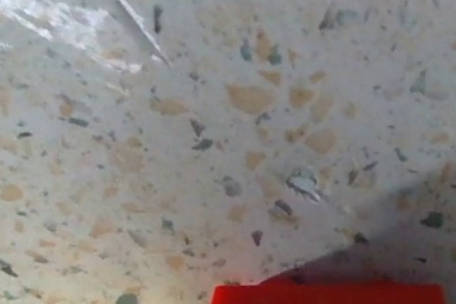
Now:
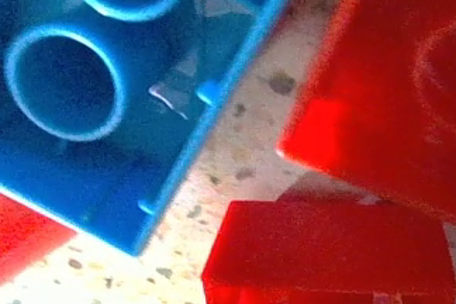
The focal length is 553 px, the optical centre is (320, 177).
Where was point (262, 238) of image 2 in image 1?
moved
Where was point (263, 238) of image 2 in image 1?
moved
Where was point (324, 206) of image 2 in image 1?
moved
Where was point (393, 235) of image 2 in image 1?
moved
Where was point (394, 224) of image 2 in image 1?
moved
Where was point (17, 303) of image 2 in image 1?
out of view
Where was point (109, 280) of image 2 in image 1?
out of view
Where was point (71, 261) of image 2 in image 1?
out of view
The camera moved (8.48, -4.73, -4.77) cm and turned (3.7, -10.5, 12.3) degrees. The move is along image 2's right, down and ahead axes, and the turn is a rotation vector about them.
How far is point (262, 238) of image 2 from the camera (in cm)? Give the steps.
In image 1: it moved, so can't triangulate
Depth ≈ 7.5 cm
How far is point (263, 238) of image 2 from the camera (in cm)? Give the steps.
In image 1: it moved, so can't triangulate
Depth ≈ 7.5 cm
